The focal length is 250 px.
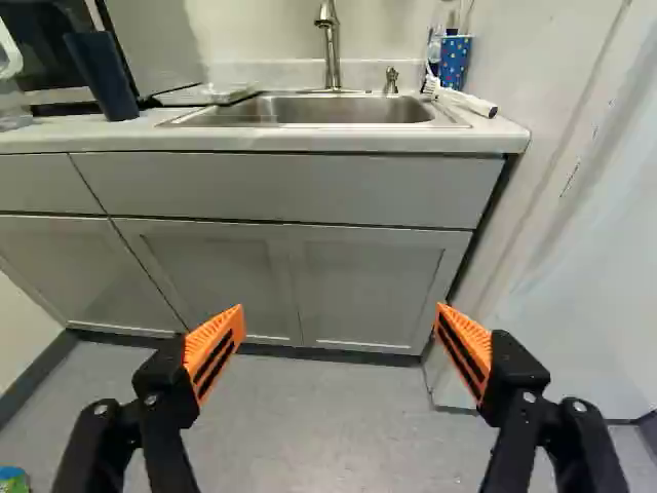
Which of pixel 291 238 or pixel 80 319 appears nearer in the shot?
pixel 291 238

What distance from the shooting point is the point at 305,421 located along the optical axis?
31.78 inches

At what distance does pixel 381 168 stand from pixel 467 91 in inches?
19.73

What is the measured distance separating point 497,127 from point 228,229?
602 millimetres

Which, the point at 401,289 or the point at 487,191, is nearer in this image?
the point at 487,191

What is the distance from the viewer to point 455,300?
27.47 inches

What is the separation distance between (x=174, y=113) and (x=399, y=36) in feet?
2.489

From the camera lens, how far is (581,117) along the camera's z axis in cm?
31.7

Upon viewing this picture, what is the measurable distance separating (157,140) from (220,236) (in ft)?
0.757

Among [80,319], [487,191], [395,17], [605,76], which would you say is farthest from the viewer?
[80,319]

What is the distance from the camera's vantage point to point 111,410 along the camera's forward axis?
0.331 ft

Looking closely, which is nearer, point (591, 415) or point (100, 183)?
point (591, 415)

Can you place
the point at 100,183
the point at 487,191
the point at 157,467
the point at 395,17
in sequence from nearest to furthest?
the point at 157,467, the point at 487,191, the point at 100,183, the point at 395,17

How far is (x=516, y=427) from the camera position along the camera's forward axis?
0.092 meters

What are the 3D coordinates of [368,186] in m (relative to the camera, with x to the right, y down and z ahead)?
(0.062, -0.143, 0.500)

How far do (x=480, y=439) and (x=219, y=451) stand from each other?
2.695 ft

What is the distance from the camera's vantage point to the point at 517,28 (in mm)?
472

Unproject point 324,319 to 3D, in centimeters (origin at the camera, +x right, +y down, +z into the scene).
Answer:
(-4.2, 20.6, 79.4)

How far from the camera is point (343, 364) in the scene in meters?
0.950

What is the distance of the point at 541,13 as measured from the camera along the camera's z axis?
39.8cm

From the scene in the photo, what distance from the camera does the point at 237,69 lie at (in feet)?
2.906

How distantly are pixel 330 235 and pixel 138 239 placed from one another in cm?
51.0

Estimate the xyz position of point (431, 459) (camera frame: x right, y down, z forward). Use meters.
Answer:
(0.281, 0.608, 0.723)
